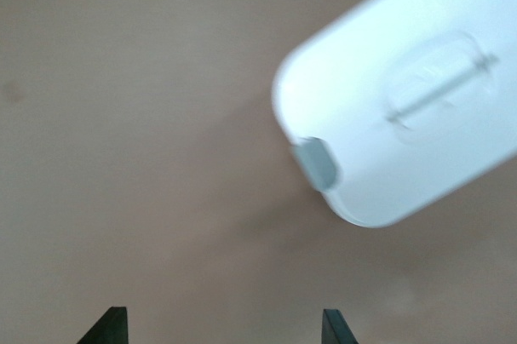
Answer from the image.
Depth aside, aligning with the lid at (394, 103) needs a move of 17.8 centimetres to the right and 14.4 centimetres up.
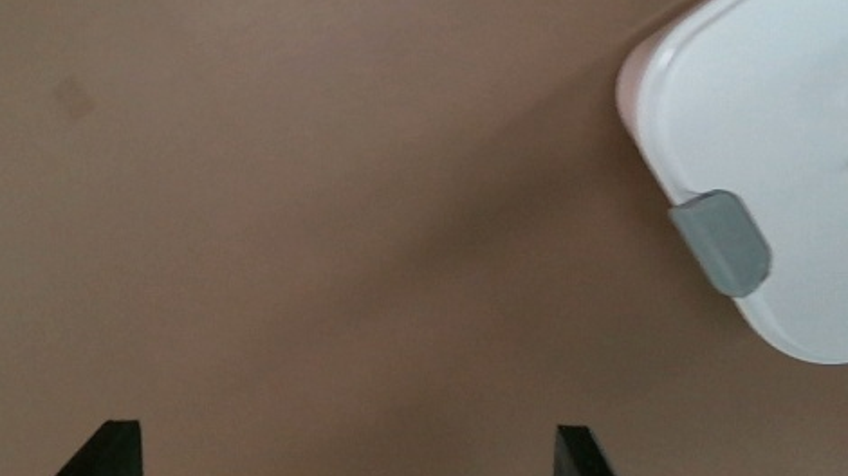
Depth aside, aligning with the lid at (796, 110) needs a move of 23.2 centimetres to the right and 7.9 centimetres up.
